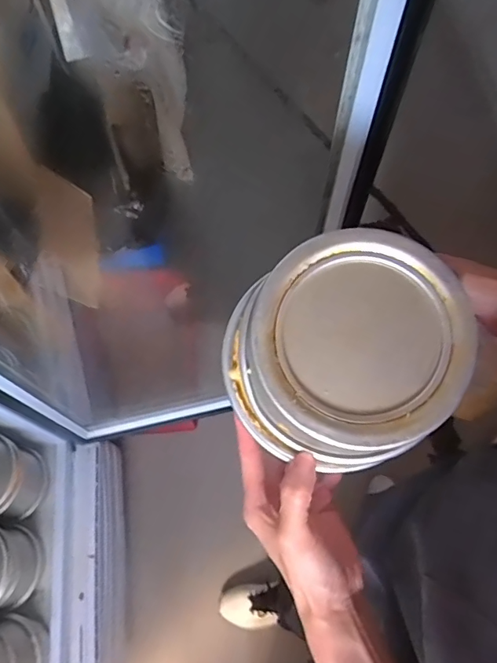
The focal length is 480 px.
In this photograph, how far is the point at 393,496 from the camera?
18.80 inches

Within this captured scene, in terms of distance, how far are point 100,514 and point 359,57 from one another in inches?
45.67

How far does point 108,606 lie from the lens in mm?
1166

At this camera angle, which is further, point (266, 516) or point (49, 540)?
point (49, 540)

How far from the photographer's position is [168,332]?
5.333 feet

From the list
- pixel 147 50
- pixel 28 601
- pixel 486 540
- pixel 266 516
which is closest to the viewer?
pixel 486 540

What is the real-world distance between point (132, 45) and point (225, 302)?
35.07 inches

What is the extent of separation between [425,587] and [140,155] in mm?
1392

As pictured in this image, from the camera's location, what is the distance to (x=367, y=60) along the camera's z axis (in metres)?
0.41

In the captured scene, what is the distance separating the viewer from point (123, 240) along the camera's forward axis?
49.63 inches

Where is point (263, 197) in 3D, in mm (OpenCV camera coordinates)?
(50, -452, 1610)

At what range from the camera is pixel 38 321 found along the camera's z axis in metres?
1.24

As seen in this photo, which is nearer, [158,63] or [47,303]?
[47,303]

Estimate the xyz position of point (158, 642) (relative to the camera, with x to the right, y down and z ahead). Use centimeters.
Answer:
(-26.9, 92.5, 143.8)

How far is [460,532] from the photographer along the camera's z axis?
0.34 meters

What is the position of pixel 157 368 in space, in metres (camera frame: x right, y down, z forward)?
(-0.299, 0.122, 1.576)

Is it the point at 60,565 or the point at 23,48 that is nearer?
the point at 60,565

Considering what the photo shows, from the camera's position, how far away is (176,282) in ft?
5.38

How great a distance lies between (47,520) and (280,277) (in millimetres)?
1048

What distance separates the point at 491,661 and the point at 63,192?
143.5 centimetres

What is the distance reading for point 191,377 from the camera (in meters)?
1.62

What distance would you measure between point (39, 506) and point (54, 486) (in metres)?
0.05

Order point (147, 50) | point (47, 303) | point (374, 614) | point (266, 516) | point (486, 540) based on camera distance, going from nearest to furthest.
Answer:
point (486, 540), point (266, 516), point (374, 614), point (47, 303), point (147, 50)
